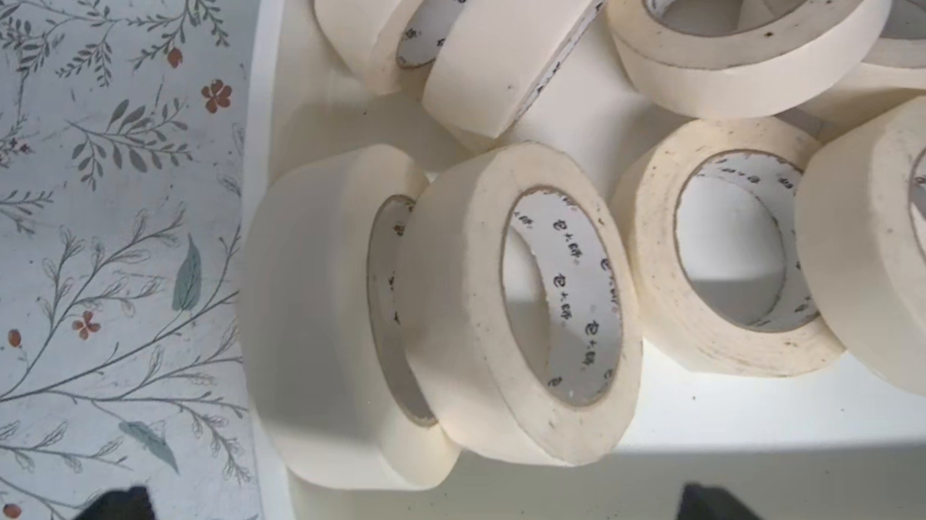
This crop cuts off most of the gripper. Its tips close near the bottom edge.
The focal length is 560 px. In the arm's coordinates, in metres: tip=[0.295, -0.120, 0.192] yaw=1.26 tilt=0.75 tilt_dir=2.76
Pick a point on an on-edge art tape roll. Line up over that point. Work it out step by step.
On-edge art tape roll: pixel (350, 420)
Going straight down, the gripper lands at: (391, 452)
Gap right in the picture ≈ -0.012 m
Gap up in the picture ≈ 0.009 m
Picture right, in the arm's axes = (cos(yaw), sin(yaw)) = (cos(1.26), sin(1.26)) = (0.306, 0.952)
Picture up, in the arm's axes = (-sin(yaw), cos(yaw)) = (-0.952, 0.306)
Move = gap right × picture right + gap up × picture up = -0.012 × (0.306, 0.952) + 0.009 × (-0.952, 0.306) = (-0.012, -0.009) m
Target = tip + move = (0.295, -0.120) + (-0.012, -0.009) = (0.283, -0.129) m
Length of the move = √((-0.012)² + (-0.009)²) = 0.015 m
Lined up before the move (within 0.02 m)? 0.015 < 0.02, so yes
